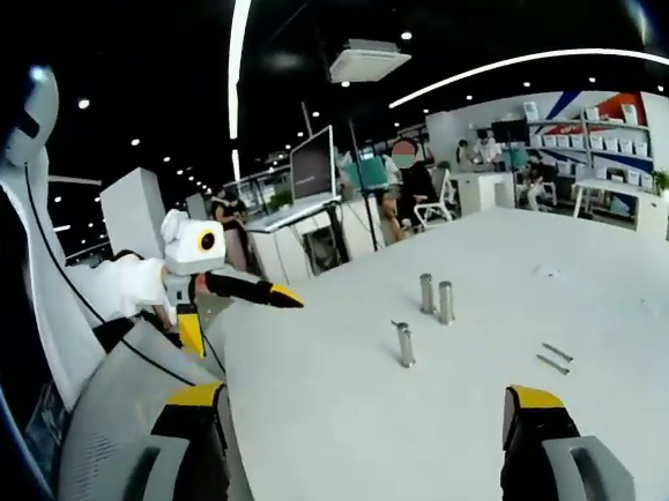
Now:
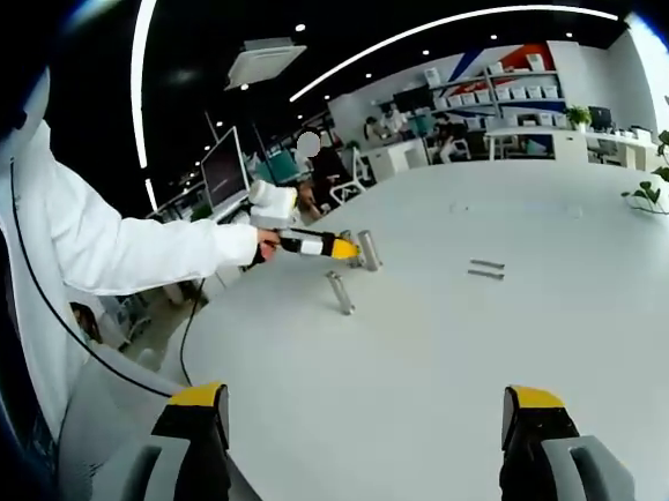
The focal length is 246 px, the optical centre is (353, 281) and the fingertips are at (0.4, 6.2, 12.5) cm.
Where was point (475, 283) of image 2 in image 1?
[540, 373]
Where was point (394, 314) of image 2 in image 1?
[452, 383]
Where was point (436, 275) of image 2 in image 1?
[505, 350]
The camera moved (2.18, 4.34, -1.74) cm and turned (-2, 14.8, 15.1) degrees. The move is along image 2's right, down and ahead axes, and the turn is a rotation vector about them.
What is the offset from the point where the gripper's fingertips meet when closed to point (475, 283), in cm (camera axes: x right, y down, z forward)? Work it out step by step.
Match in image 1: (540, 373)
Lens distortion: too large to triangulate
Depth by eye ≈ 28.3 cm
Right of the camera ≈ 15.3 cm
Down from the camera ≈ 0.3 cm
Offset = (right, down, depth) - fingertips = (15.3, 0.3, 28.3) - (0.4, 6.2, 12.5) = (14.9, -5.9, 15.8) cm
Between the fingers? no
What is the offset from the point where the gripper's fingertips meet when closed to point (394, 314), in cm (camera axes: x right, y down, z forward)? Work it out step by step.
Match in image 1: (452, 383)
Lens distortion: too large to triangulate
Depth by eye ≈ 29.2 cm
Right of the camera = (x - centre x) * depth / focal length = (394 - 353) * 29.2 / 246 = 4.9 cm
Down from the camera = (y - centre y) * depth / focal length = (314 - 281) * 29.2 / 246 = 3.9 cm
Offset = (right, down, depth) - fingertips = (4.9, 3.9, 29.2) - (0.4, 6.2, 12.5) = (4.5, -2.3, 16.7) cm
Between the fingers? no
